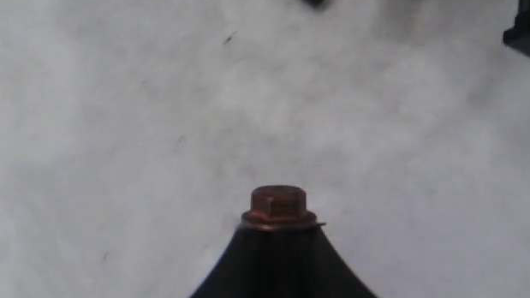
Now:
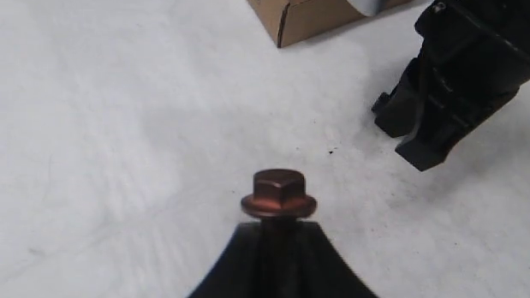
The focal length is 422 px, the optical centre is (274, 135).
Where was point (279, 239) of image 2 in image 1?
moved
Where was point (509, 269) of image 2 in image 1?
[451, 148]
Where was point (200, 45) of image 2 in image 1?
out of view
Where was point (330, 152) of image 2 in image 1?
[229, 38]
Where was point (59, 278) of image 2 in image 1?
out of view
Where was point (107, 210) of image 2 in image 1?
out of view
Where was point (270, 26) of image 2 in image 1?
out of view
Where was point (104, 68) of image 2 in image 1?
out of view
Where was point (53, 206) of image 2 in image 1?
out of view
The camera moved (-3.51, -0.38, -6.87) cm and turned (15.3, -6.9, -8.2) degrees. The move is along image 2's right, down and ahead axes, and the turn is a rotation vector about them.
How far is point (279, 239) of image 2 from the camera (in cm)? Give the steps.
Same point in image 1: it moved, so can't triangulate
Depth ≈ 10.3 cm
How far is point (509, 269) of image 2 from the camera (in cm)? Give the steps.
Same point in image 1: (451, 148)
Lens distortion: small
With the camera's turn undone = (451, 148) rotated by (-15.3, 6.9, 8.2) degrees = (514, 302)
Parallax in y = 302 − 269 = 33 px
Pixels from centre = 302 − 135 = 167 px
Depth = (focal length × move down − pixels from centre × move ahead) / parallax = (422 × (-0.38) − 167 × (-6.87)) / 33 = (-160.36 − (-1147.29)) / 33 = 986.93 / 33 = 29.9 cm
